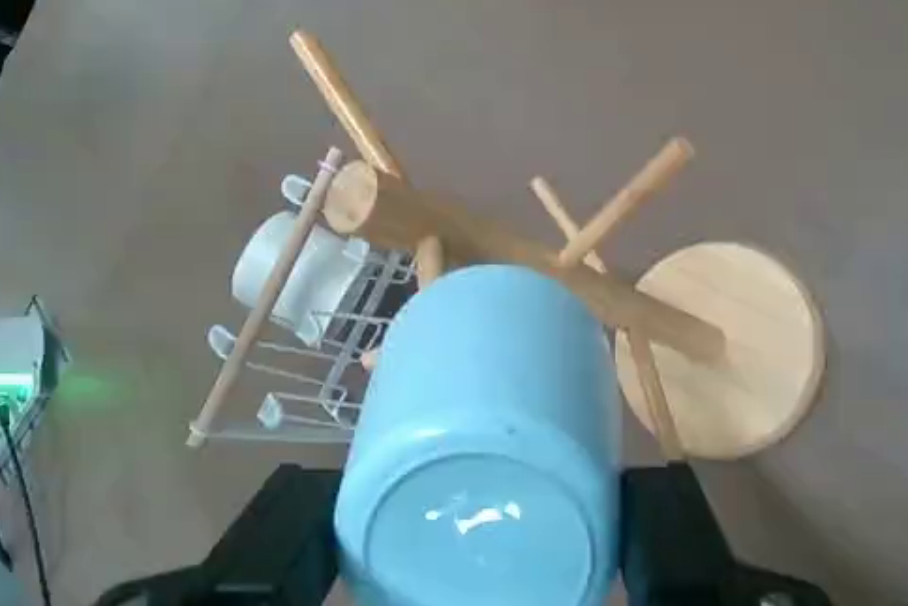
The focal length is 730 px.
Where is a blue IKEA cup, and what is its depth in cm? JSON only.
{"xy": [479, 492], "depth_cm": 11.8}
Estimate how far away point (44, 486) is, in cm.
99.8
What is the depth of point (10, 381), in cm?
101.1
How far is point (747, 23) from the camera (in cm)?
55.6
